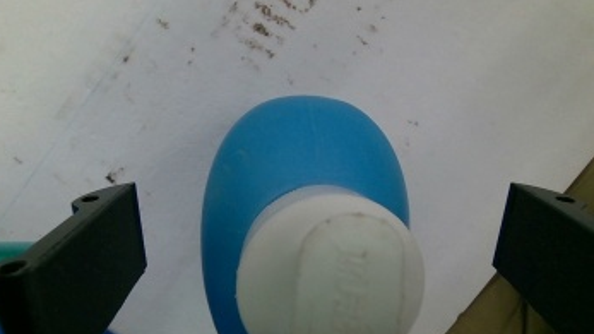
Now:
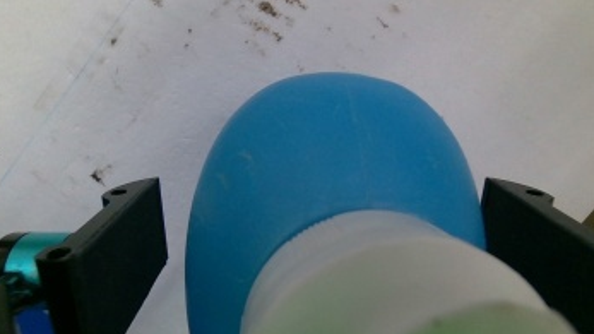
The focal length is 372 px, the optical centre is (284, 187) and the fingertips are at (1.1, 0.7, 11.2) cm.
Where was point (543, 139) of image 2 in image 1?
[508, 141]
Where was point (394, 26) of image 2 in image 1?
[372, 43]
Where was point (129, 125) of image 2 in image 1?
[139, 133]
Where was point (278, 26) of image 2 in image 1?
[270, 44]
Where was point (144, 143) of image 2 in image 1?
[153, 148]
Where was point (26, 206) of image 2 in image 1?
[48, 205]
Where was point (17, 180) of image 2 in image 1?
[41, 182]
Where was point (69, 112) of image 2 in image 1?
[86, 121]
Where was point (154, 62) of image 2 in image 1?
[162, 77]
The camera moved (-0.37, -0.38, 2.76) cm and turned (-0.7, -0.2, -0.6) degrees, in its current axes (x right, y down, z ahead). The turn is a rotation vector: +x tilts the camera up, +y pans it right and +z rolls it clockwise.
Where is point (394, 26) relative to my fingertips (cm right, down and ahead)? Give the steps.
Same point in image 1: (372, 43)
Lens distortion: small
Without the rotation = (372, 43) rotated by (0.7, 0.2, 0.6) degrees = (375, 39)
Shift in x = 375 − 394 = -19 px
Pixels from centre = 375 − 284 = 91 px
Depth = (focal length × move right − pixels from centre × move ahead) / shift = (372 × (-0.37) − 91 × 2.76) / (-19) = (-137.64 − 251.16) / (-19) = -388.8 / (-19) = 20.5 cm
Right of the camera = (x − centre x) × depth / focal length = (394 − 284) × 20.5 / 372 = 6.1 cm
Down from the camera = (y − centre y) × depth / focal length = (26 − 187) × 20.5 / 372 = -8.9 cm
Offset = (right, down, depth) − fingertips = (6.1, -8.9, 20.5) − (1.1, 0.7, 11.2) = (5.0, -9.6, 9.3) cm
Is that point where the fingertips would close? no
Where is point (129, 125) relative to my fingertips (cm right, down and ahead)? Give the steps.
Same point in image 1: (139, 133)
Lens distortion: small
Without the rotation = (139, 133) rotated by (0.7, 0.2, 0.6) degrees = (141, 127)
Shift in x = 141 − 129 = 12 px
Pixels from centre = 141 − 284 = -143 px
Depth = (focal length × move right − pixels from centre × move ahead) / shift = (372 × (-0.37) − (-143) × 2.76) / 12 = (-137.64 − (-394.68)) / 12 = 257.04 / 12 = 21.4 cm
Right of the camera = (x − centre x) × depth / focal length = (129 − 284) × 21.4 / 372 = -8.9 cm
Down from the camera = (y − centre y) × depth / focal length = (125 − 187) × 21.4 / 372 = -3.6 cm
Offset = (right, down, depth) − fingertips = (-8.9, -3.6, 21.4) − (1.1, 0.7, 11.2) = (-10.0, -4.3, 10.2) cm
Is that point where the fingertips would close? no
